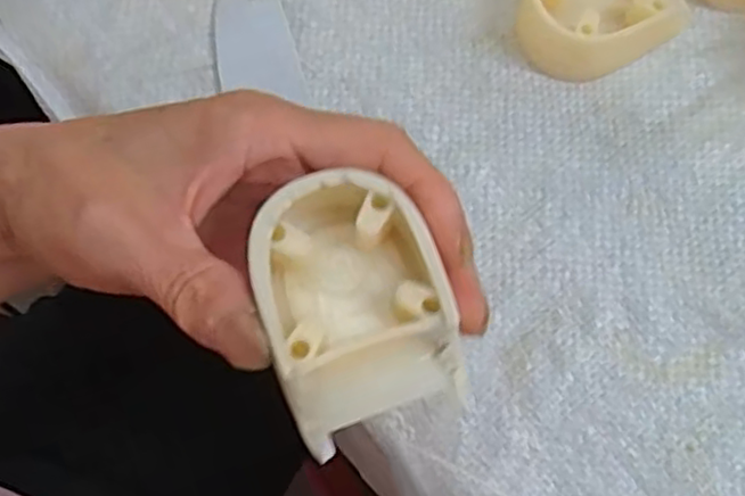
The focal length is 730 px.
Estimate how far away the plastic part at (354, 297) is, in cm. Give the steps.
Endpoints: (308, 174), (389, 412)
Real size ≈ 6.4 cm
Size in pixels = sqrt((389 - 308)^2 + (412 - 174)^2) = 251 px
Depth = focal length * real size / size in pixels = 730 * 6.4 / 251 = 18.6 cm
